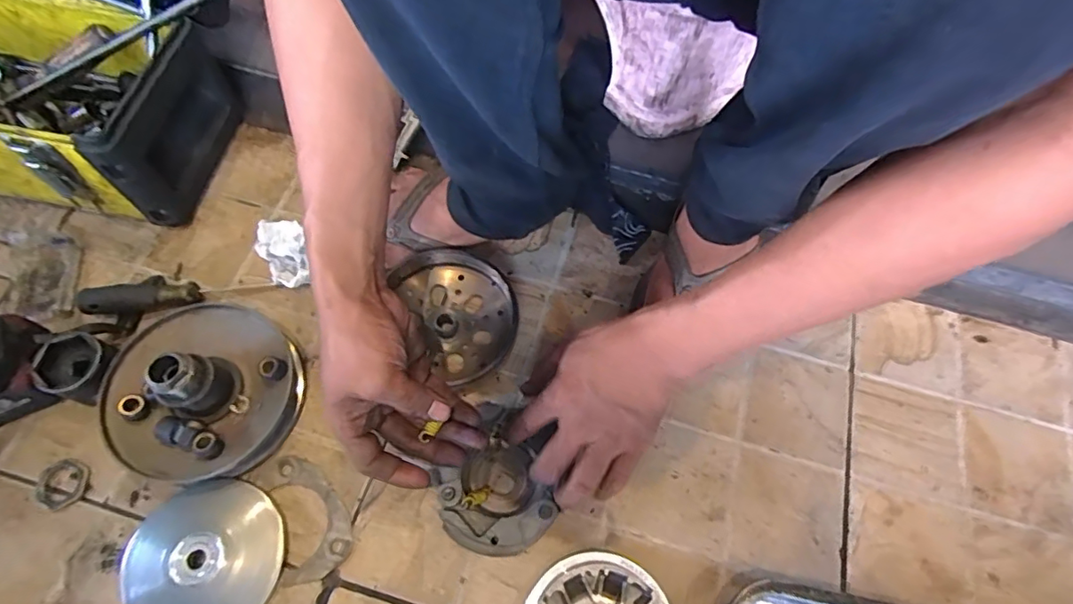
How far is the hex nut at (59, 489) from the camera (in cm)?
44.0
